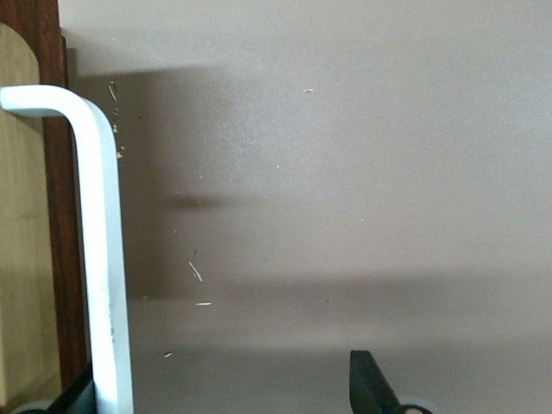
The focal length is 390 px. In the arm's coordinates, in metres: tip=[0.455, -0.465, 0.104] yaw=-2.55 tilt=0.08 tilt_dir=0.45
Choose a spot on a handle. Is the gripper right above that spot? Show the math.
Handle: pixel (102, 250)
Going straight down, the gripper lands at: (259, 288)
Offset right in the image ≈ -0.034 m
Offset up in the image ≈ 0.054 m
Image right, in the arm's axes = (cos(yaw), sin(yaw)) = (cos(-2.55), sin(-2.55)) = (-0.830, -0.558)
Image up, in the arm's axes = (-sin(yaw), cos(yaw)) = (0.558, -0.830)
Move = offset right · image right + offset up · image up = -0.034 · (-0.830, -0.558) + 0.054 · (0.558, -0.830) = (0.058, -0.026) m
Target = tip + move = (0.455, -0.465) + (0.058, -0.026) = (0.513, -0.491) m
Length of the move = √(0.058² + (-0.026)²) = 0.064 m
Lined up (within 0.02 m)? 0.064 ≥ 0.02, so no
